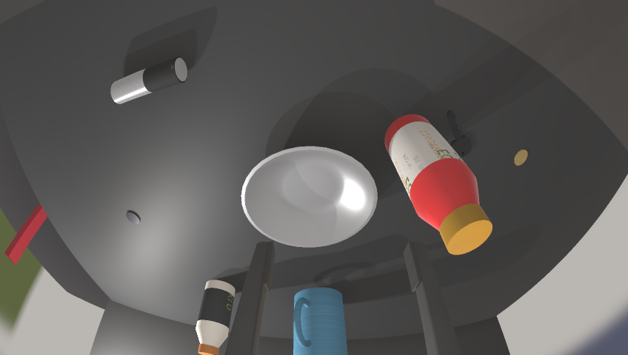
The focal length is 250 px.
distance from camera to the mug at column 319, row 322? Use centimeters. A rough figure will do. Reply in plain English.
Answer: From where the picture was taken, the mug at column 319, row 322 is about 32 cm away.
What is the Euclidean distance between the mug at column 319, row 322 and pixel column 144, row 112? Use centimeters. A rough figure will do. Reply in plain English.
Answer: distance from the mug at column 319, row 322 to pixel column 144, row 112 is roughly 34 cm
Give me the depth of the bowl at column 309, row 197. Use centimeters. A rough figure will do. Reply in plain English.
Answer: From the lens, the bowl at column 309, row 197 is about 24 cm away.
